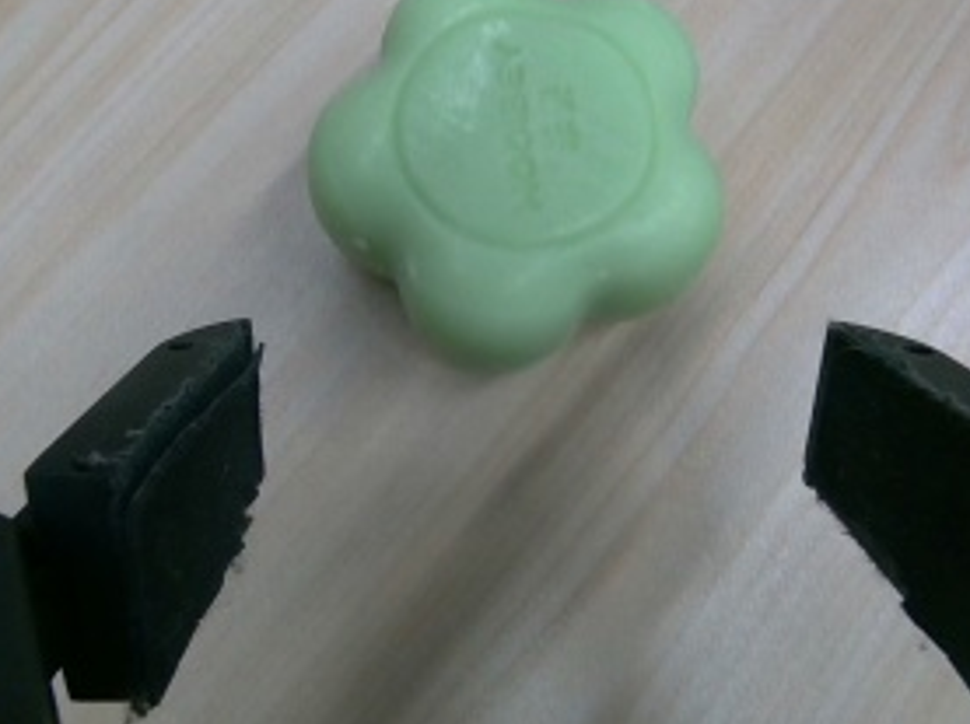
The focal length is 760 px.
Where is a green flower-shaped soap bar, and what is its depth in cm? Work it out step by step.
Location: (516, 187)
Endpoints: (392, 14), (666, 299)
Span in pixels = √((666 - 392)² + (299 - 14)²) = 395 px
Real span ≈ 6.2 cm
Distance = focal length · real span / span in pixels = 760 · 6.2 / 395 = 11.9 cm
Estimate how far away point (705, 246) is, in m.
0.112
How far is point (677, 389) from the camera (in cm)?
14.0
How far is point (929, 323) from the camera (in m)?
0.143
